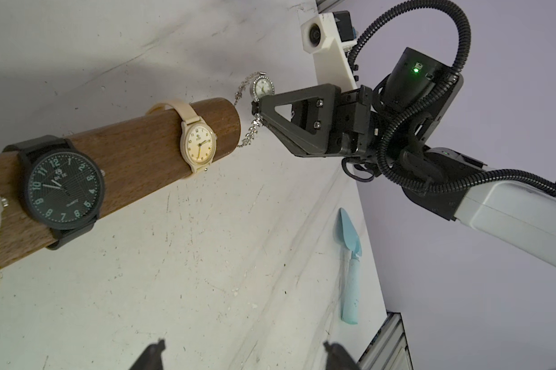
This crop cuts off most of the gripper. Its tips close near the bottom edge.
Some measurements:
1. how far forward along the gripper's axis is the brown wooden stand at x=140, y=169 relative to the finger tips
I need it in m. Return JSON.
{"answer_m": 0.126}
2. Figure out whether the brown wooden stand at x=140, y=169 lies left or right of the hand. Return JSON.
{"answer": "left"}
